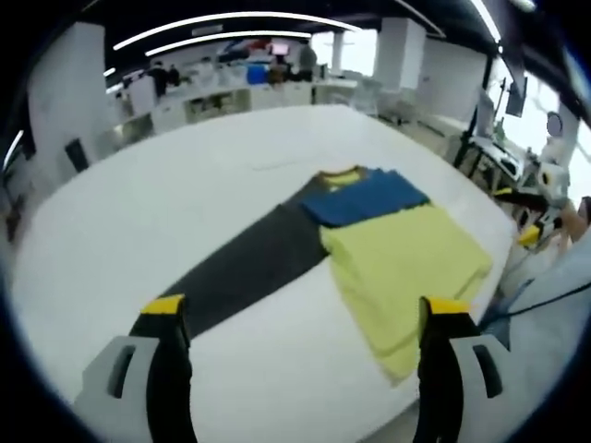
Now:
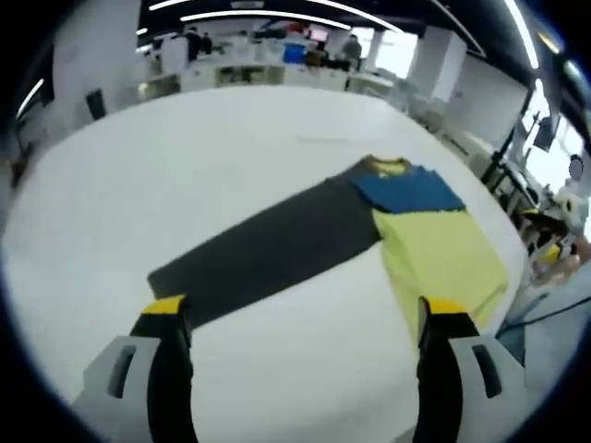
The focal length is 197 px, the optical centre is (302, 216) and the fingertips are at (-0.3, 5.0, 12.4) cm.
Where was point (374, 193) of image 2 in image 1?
[322, 210]
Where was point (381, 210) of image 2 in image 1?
[328, 226]
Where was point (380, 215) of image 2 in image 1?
[327, 231]
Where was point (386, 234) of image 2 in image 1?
[332, 249]
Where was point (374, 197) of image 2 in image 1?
[322, 215]
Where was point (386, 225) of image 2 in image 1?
[333, 240]
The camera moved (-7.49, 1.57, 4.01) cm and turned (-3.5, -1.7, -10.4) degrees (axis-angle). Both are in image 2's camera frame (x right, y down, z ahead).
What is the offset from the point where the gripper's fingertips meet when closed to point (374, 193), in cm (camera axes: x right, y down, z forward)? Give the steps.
Match in image 1: (322, 210)
Lens distortion: too large to triangulate
Depth: about 33.8 cm
Right of the camera: about 13.0 cm
Down from the camera: about -4.2 cm
From the fingertips = (right, down, depth) - fingertips = (13.0, -4.2, 33.8) - (-0.3, 5.0, 12.4) = (13.3, -9.2, 21.4) cm
Between the fingers? no
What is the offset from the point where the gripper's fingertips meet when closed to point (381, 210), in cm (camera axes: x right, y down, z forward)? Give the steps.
Match in image 1: (328, 226)
Lens distortion: too large to triangulate
Depth: about 31.8 cm
Right of the camera: about 13.5 cm
Down from the camera: about -0.9 cm
From the fingertips = (right, down, depth) - fingertips = (13.5, -0.9, 31.8) - (-0.3, 5.0, 12.4) = (13.8, -5.9, 19.4) cm
Between the fingers? no
